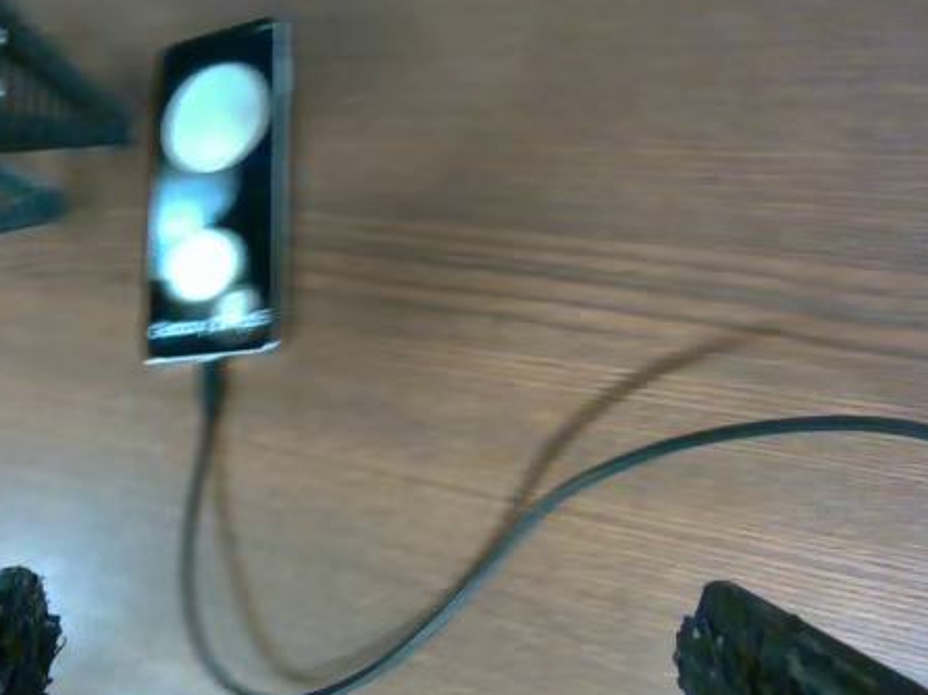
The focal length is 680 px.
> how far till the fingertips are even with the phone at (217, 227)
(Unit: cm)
24.1
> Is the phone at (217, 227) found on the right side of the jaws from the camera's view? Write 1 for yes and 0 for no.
0
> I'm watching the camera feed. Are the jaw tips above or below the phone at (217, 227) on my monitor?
below
